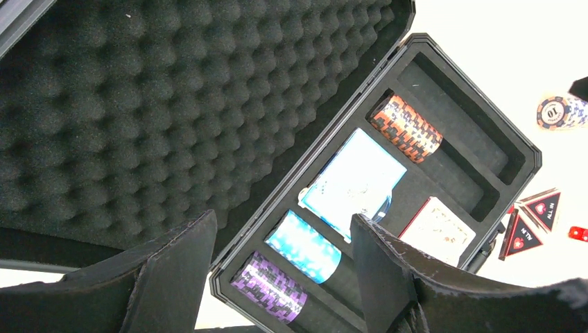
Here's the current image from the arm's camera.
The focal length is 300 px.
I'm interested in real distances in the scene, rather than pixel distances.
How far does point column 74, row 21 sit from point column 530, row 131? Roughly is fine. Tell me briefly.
About 478 mm, straight-line.
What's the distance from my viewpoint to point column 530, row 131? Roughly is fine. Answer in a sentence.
Its depth is about 387 mm.
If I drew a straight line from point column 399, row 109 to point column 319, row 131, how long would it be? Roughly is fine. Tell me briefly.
Somewhere around 79 mm.
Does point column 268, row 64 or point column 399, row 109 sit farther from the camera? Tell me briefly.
point column 399, row 109
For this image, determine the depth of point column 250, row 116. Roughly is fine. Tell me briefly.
245 mm or so.
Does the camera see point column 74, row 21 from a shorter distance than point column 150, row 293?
Nope.
